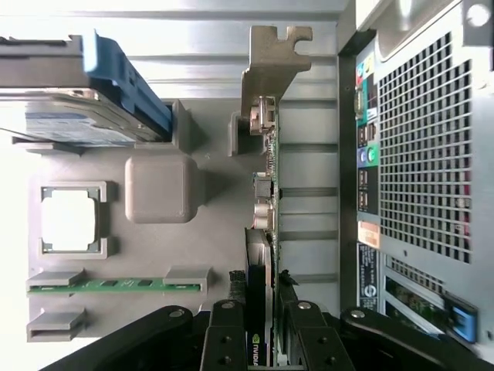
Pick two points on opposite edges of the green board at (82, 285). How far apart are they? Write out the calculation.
Real size ≈ 11.0 cm
Edge pixels: (31, 287), (169, 284)
Apparent size = √((169 - 31)² + (287 - 284)²) = 138 px
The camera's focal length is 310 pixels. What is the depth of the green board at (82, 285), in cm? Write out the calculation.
Distance from the camera = focal length × real size / apparent size = 310 × 11.0 / 138 = 24.7 cm
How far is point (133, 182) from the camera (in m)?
0.13
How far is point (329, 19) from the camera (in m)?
0.27
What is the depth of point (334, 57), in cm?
27.5
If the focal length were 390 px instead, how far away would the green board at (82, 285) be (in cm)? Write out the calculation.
Distance from the camera = focal length × real size / apparent size = 390 × 11.0 / 138 = 31.1 cm
